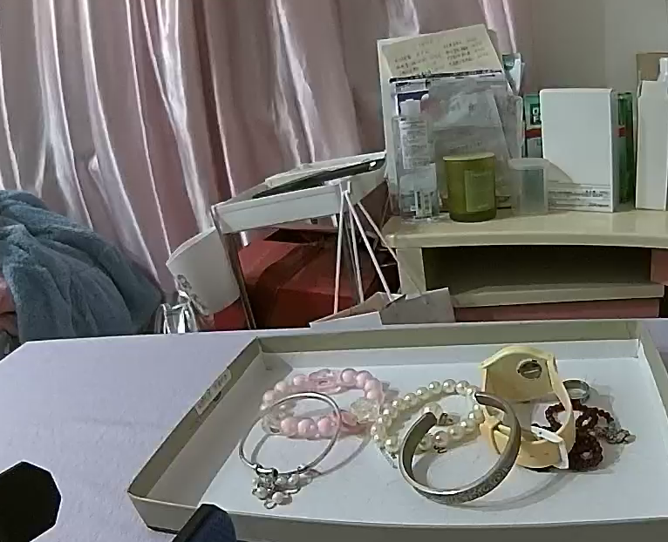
Out of point column 219, row 46 and point column 84, row 438, which is closer in?
=> point column 84, row 438
camera to point column 164, row 240 distance pls
Use m.
=> 1.264
please estimate depth for point column 550, row 229
Use m.
=> 0.685
Relative to point column 346, row 314, how far back does point column 350, row 113 sit? Use m.
=> 0.312
What's the length of the vector from point column 350, row 113 to point column 219, row 46? Use m.
=> 0.328
From this vantage point, how far off is point column 228, row 128? Use m.
=> 1.120
Any idea how far point column 84, row 438 is from point column 228, row 128? Use m.
=> 0.844
